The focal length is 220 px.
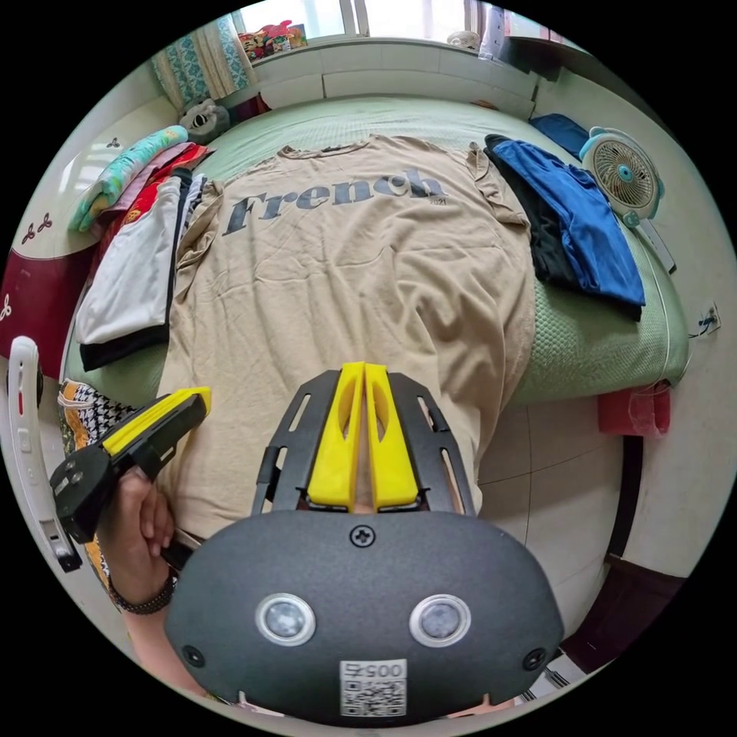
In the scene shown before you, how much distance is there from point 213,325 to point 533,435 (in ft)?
3.55

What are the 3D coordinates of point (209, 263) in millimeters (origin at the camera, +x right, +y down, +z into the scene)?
(-299, -202, 302)

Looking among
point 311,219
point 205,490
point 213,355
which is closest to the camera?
point 205,490

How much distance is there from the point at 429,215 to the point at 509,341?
0.23 m

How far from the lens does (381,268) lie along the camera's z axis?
0.26m

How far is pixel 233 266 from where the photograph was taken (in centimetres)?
29.1

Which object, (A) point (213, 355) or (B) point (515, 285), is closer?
(B) point (515, 285)

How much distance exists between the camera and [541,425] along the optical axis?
735 mm

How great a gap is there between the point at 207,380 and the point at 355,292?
24.5 centimetres

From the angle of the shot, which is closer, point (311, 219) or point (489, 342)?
point (489, 342)

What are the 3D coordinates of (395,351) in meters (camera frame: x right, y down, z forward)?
(0.025, -0.022, 0.222)

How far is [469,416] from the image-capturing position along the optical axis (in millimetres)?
237

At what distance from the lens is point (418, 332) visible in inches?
8.89

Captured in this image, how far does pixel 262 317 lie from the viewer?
266 millimetres

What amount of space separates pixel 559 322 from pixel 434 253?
0.677 ft

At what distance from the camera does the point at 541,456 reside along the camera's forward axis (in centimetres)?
71.0

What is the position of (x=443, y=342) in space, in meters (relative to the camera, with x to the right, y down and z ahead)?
(0.082, -0.035, 0.239)

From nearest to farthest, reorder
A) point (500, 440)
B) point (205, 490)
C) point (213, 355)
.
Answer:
point (205, 490) < point (213, 355) < point (500, 440)

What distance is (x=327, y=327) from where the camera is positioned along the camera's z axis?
24.7 cm

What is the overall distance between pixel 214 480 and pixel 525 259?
21.06 inches

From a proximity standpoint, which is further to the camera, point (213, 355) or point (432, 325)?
point (213, 355)

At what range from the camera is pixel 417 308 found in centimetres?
23.7

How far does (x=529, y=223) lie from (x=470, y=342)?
9.84 inches
